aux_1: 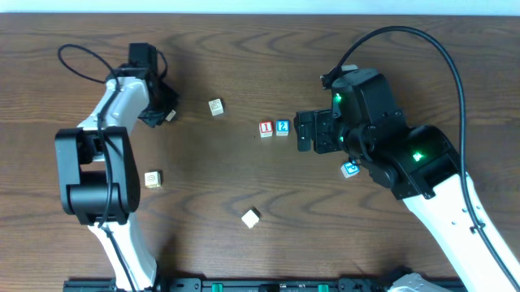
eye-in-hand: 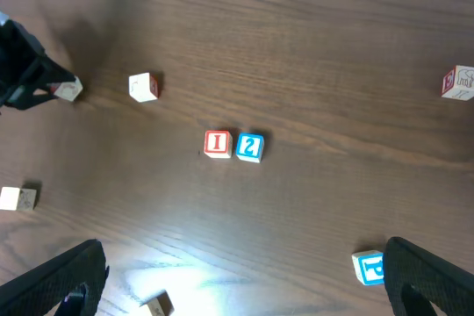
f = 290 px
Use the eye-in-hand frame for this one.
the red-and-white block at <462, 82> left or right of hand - right
